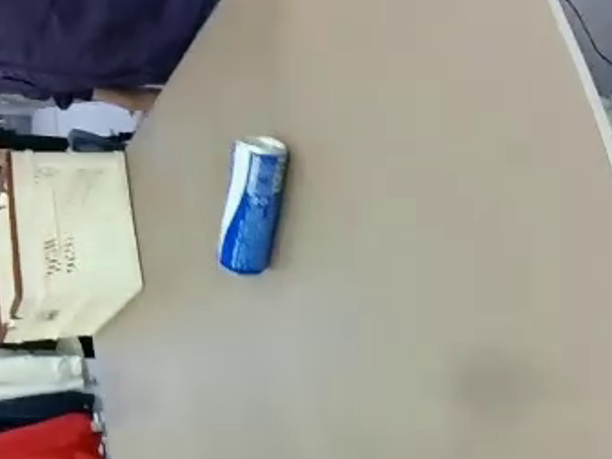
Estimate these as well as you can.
Which is farther away in this picture, the spot at pixel (x=503, y=320) or the spot at pixel (x=160, y=182)? Reply in plain English. -> Of the spot at pixel (x=503, y=320) and the spot at pixel (x=160, y=182), the one with the larger depth is the spot at pixel (x=160, y=182).
The spot at pixel (x=33, y=209) is how far from the camera (centimeters)? No need to be exact. Reply in plain English. -> The image puts the spot at pixel (x=33, y=209) at a depth of 96 centimeters.
Please tell me the depth of the spot at pixel (x=0, y=265) as seen from the camera. [centimeters] No need to be exact. Reply in plain English. -> The depth at the spot at pixel (x=0, y=265) is 123 centimeters.
Distance between the spot at pixel (x=503, y=320) and the spot at pixel (x=118, y=164) please
[centimeters] No need to be exact. Reply in plain English. -> The vector from the spot at pixel (x=503, y=320) to the spot at pixel (x=118, y=164) has a length of 82 centimeters.
how far away is the spot at pixel (x=118, y=164) from the camera in this shot
[centimeters] No need to be exact. Reply in plain English. -> Looking through the camera, the spot at pixel (x=118, y=164) is about 107 centimeters away.
Compare the spot at pixel (x=75, y=196) with the spot at pixel (x=271, y=449): which one is closer to the camera? Reply in plain English. -> Of the spot at pixel (x=75, y=196) and the spot at pixel (x=271, y=449), the camera is closer to the spot at pixel (x=271, y=449).
